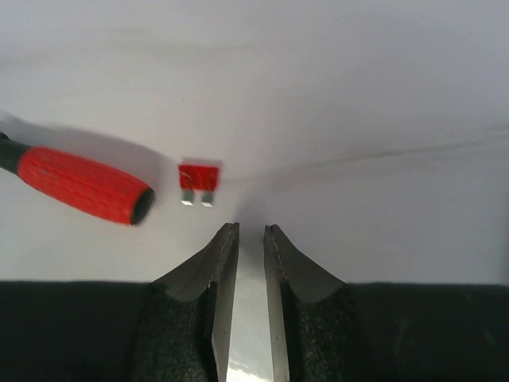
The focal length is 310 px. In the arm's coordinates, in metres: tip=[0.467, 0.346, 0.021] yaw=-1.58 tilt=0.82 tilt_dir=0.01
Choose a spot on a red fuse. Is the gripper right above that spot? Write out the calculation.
Red fuse: at (196, 178)
Spot straight below the gripper: (245, 229)
Offset right in the picture ≈ -0.023 m
Offset up in the picture ≈ 0.025 m
Picture right, in the arm's axes = (cos(yaw), sin(yaw)) = (cos(-1.58), sin(-1.58)) = (-0.009, -1.000)
Picture up, in the arm's axes = (-sin(yaw), cos(yaw)) = (1.000, -0.009)
Move = offset right × picture right + offset up × picture up = -0.023 × (-0.009, -1.000) + 0.025 × (1.000, -0.009) = (0.025, 0.023) m
Target = tip + move = (0.467, 0.346) + (0.025, 0.023) = (0.492, 0.369) m
Distance to move = √(0.025² + 0.023²) = 0.034 m
Lined up (within 0.02 m)? 0.034 ≥ 0.02, so no
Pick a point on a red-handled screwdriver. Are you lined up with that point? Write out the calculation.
Red-handled screwdriver: at (91, 186)
Spot straight below the gripper: (245, 229)
Offset right in the picture ≈ -0.064 m
Offset up in the picture ≈ 0.022 m
Picture right, in the arm's axes = (cos(yaw), sin(yaw)) = (cos(-1.58), sin(-1.58)) = (-0.009, -1.000)
Picture up, in the arm's axes = (-sin(yaw), cos(yaw)) = (1.000, -0.009)
Move = offset right × picture right + offset up × picture up = -0.064 × (-0.009, -1.000) + 0.022 × (1.000, -0.009) = (0.023, 0.064) m
Target = tip + move = (0.467, 0.346) + (0.023, 0.064) = (0.490, 0.410) m
Distance to move = √(0.023² + 0.064²) = 0.068 m
Lined up (within 0.02 m)? 0.068 ≥ 0.02, so no
